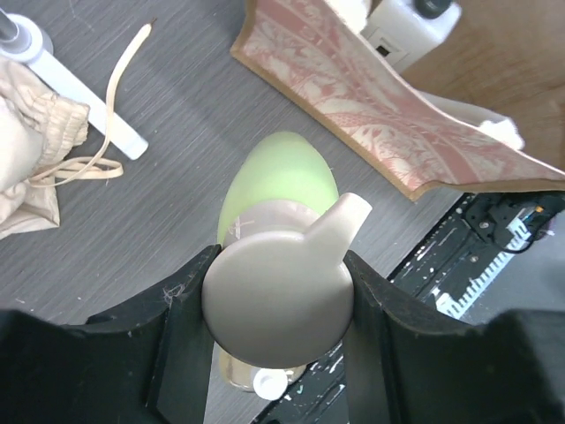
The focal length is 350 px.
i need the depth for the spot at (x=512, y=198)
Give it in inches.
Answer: ~20.9 in
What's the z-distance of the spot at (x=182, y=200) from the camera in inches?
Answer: ~18.0 in
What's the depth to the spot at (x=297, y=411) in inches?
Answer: ~19.5 in
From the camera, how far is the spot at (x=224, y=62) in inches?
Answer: ~18.2 in
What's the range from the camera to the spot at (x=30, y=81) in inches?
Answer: ~13.7 in
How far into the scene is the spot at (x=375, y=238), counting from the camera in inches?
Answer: ~20.1 in
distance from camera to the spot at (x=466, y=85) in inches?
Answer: ~17.5 in
